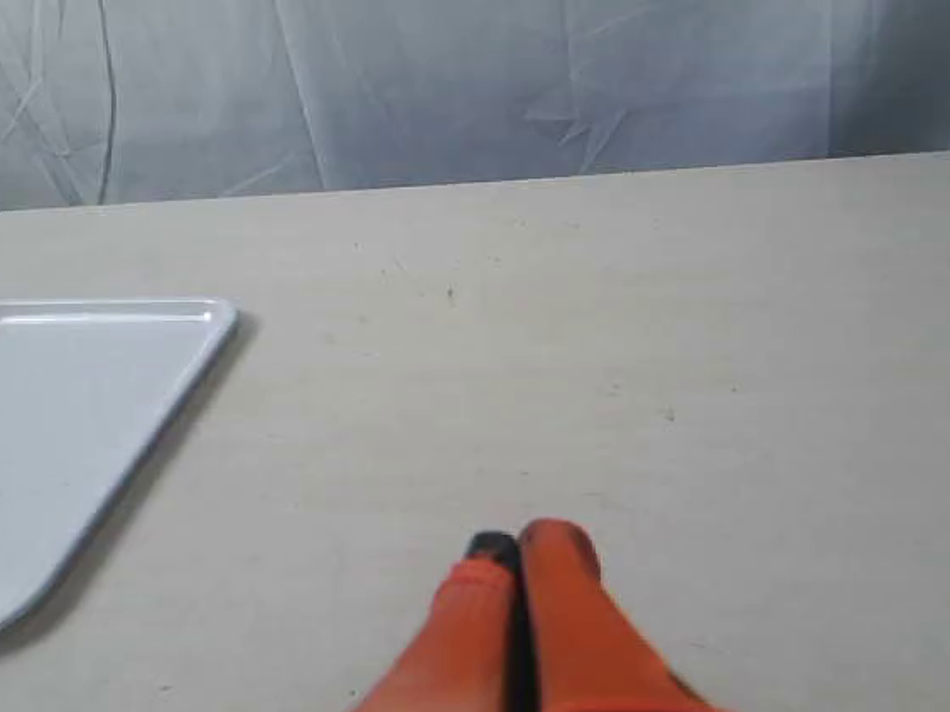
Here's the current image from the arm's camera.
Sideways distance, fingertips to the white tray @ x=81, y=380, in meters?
left by 0.243
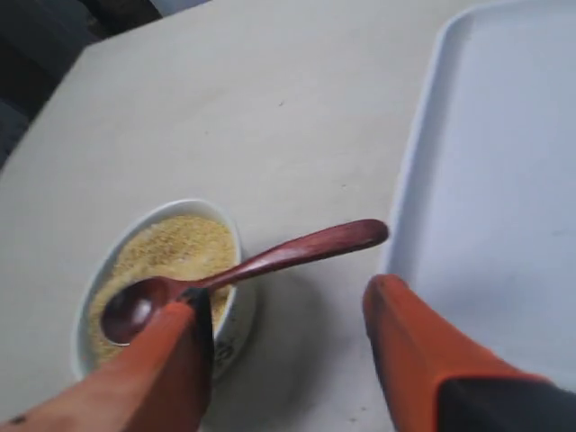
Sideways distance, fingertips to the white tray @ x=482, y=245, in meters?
right by 0.100
